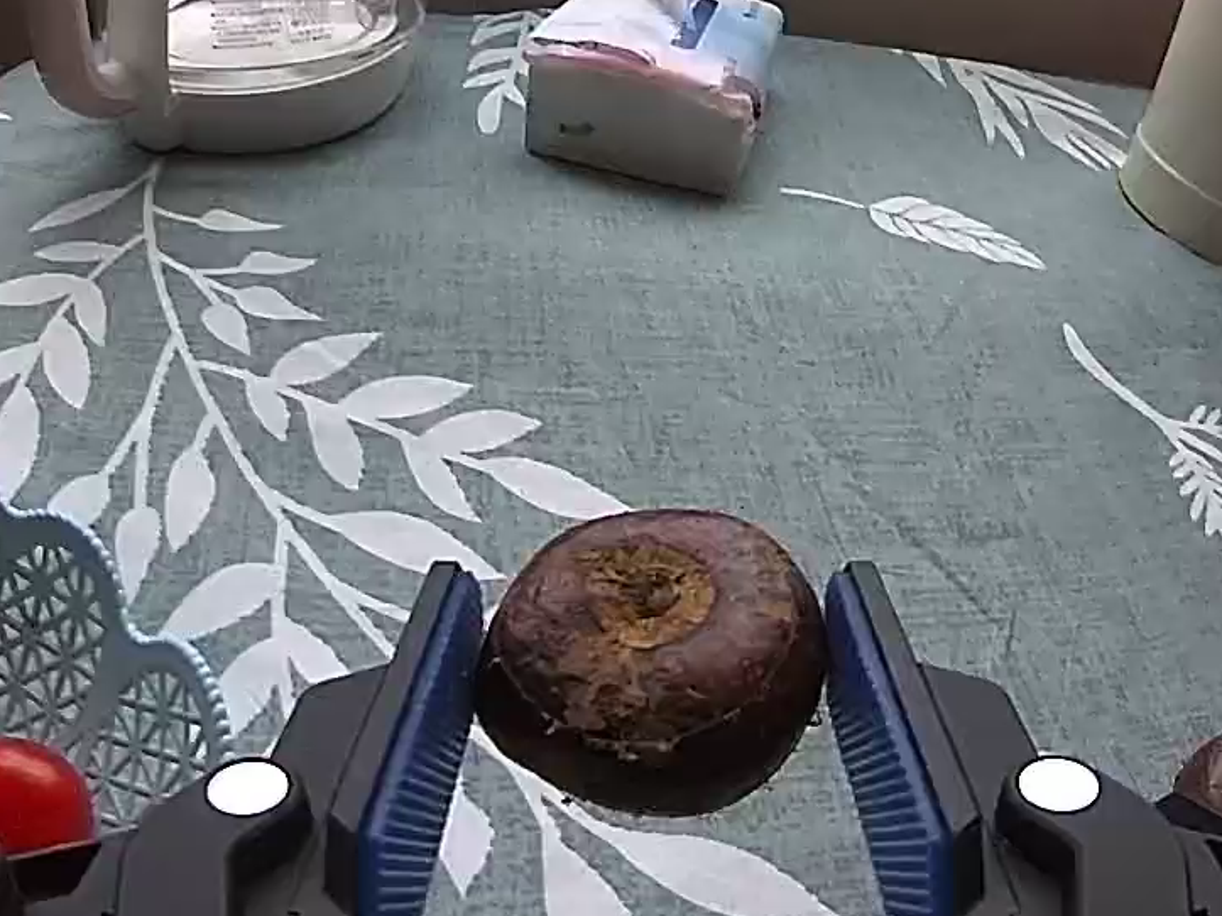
(1) In the real world, how wide is the rough stem scar at [654, 592] (millimeters)?
Solution: 14mm
(2) nearer the camera? the grey-green leaf-print tablecloth at [825, 376] or the rough stem scar at [654, 592]
Solution: the rough stem scar
(3) At what distance from the camera does the red cherry tomato at [24, 791] appear (millimeters)?
Solution: 149mm
